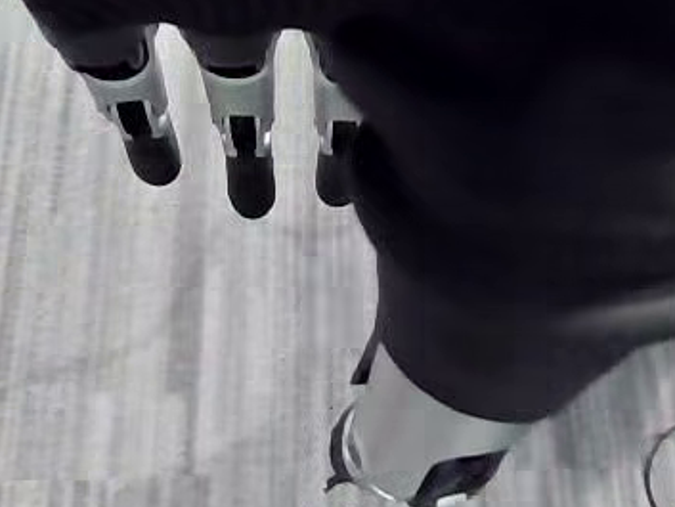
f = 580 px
What's the straight distance from point (433, 199) over to point (41, 320) (centimeters)? Return JSON. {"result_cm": 57.6}
what is the distance from camera to point (41, 320) minus the distance to point (584, 368)
Measure in centimeters. Return JSON. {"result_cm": 45.3}
Can you estimate how far point (557, 272) is from point (584, 368) (centimeters)? Return JSON. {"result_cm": 3.6}
